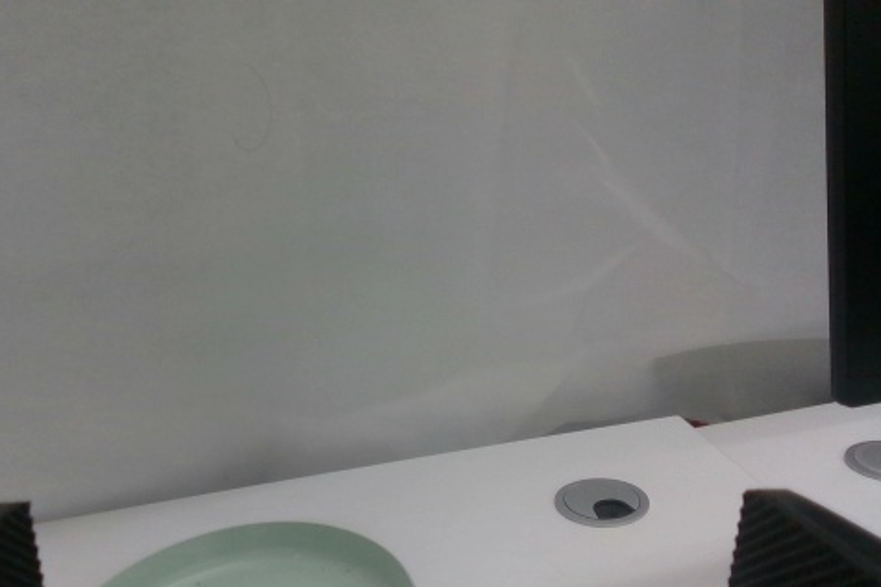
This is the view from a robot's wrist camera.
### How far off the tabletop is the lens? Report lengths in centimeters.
25.9cm

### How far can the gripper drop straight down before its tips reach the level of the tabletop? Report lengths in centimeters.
19.6cm

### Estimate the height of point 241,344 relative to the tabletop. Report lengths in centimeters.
10.2cm

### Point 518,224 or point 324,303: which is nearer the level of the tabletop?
point 324,303

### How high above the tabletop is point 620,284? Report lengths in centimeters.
10.7cm

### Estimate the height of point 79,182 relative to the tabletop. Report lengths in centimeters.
22.5cm

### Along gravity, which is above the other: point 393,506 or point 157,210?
point 157,210

